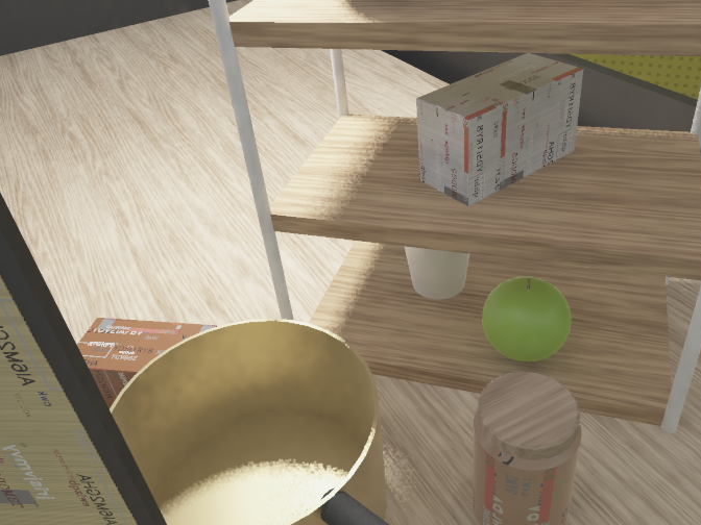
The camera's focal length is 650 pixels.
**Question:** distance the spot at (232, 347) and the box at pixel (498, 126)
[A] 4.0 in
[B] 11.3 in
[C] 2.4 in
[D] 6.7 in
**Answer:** B

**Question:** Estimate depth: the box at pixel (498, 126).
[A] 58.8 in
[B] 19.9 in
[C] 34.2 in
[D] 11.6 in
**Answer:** B

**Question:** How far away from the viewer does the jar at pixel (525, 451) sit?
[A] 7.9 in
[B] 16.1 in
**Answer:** B

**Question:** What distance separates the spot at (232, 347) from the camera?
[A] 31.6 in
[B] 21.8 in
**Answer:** B

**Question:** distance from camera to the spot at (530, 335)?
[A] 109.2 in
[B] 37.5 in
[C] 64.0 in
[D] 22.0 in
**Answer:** D

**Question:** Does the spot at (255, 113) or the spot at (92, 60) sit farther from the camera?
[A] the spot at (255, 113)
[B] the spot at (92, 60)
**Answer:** B

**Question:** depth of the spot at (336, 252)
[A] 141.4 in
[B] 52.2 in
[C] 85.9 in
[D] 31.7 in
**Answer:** D

